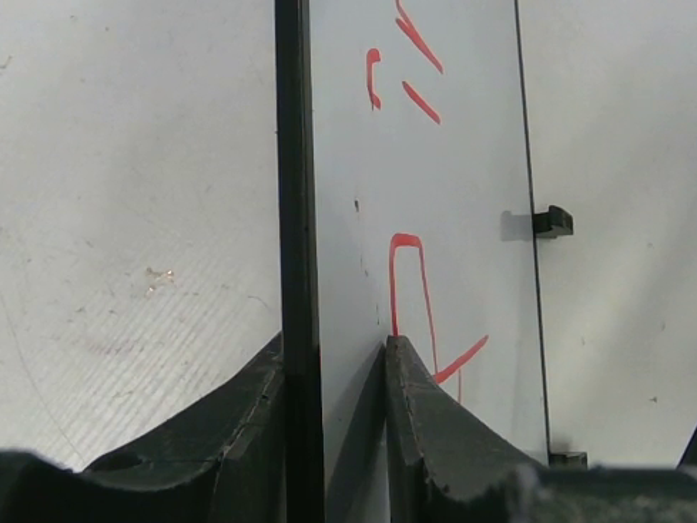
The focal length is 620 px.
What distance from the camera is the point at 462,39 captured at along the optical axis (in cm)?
26.3

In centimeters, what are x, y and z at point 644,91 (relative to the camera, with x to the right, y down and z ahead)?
(21.7, -12.4, 44.6)

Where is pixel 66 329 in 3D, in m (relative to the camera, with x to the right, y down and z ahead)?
(-0.156, 0.038, 0.344)

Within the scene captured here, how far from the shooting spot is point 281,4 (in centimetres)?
13.2

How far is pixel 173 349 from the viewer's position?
1.160 feet

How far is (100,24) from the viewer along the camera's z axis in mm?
374

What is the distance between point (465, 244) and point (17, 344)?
25.3cm

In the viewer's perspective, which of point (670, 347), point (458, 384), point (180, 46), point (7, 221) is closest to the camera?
point (458, 384)

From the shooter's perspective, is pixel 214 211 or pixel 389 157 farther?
pixel 214 211

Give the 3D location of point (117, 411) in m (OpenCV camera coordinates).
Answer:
(-0.128, 0.083, 0.343)

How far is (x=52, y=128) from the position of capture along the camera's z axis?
0.359 metres

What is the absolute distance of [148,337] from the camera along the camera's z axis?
352 millimetres

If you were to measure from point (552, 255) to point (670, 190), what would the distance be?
110 mm

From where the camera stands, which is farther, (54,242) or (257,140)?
(257,140)

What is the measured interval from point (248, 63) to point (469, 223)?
0.212 meters

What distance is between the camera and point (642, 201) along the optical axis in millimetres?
432

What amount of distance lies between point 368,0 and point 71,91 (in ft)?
0.850

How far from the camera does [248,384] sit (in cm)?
10.8

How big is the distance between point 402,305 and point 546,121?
1.007 ft

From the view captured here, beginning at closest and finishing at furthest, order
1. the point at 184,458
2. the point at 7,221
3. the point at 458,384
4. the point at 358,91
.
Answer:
the point at 184,458
the point at 358,91
the point at 458,384
the point at 7,221

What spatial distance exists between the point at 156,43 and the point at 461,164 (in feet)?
0.758

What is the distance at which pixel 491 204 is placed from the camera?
283mm

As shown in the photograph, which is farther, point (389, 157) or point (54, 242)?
point (54, 242)
